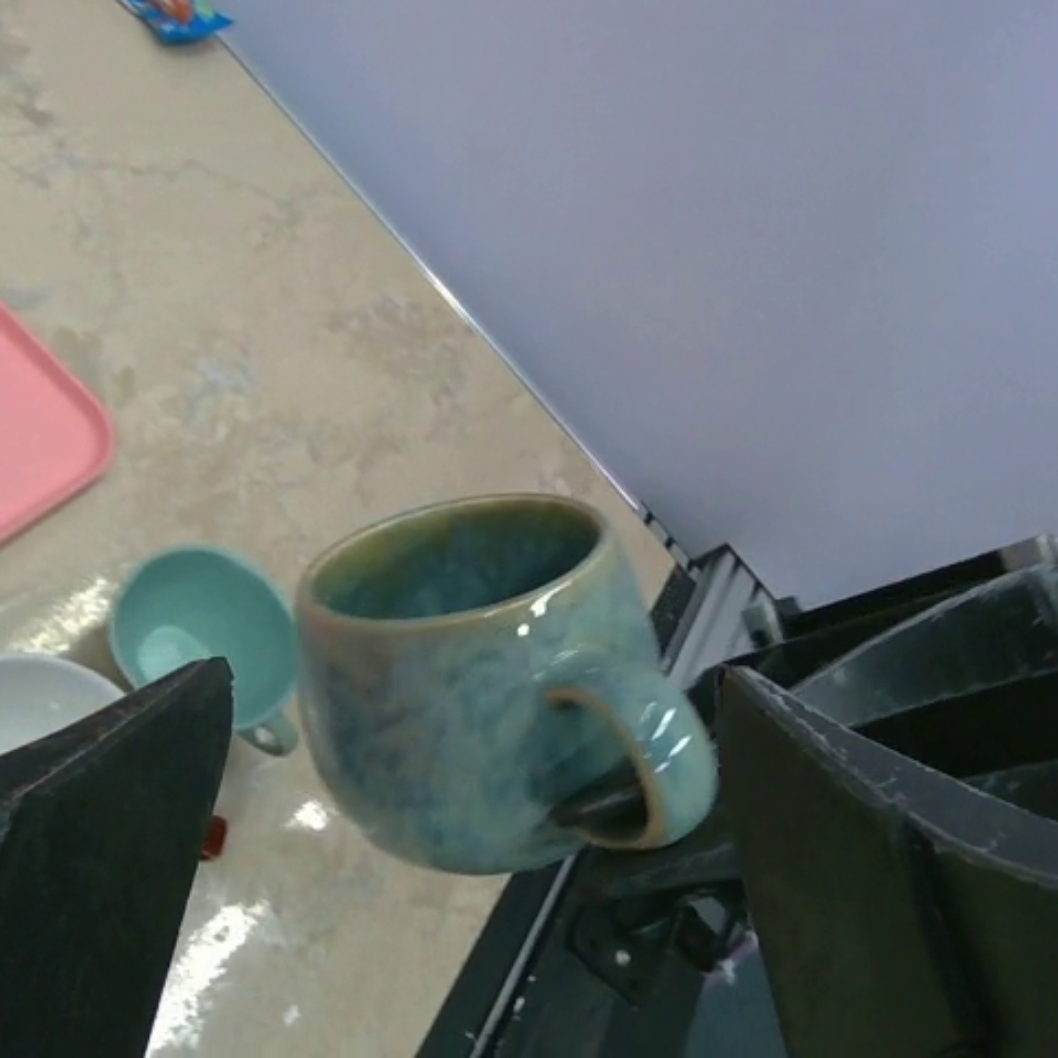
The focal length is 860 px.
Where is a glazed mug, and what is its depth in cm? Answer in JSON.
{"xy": [459, 662], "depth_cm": 20.7}
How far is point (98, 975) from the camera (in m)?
0.10
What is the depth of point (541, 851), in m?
0.22
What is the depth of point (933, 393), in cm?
62.3
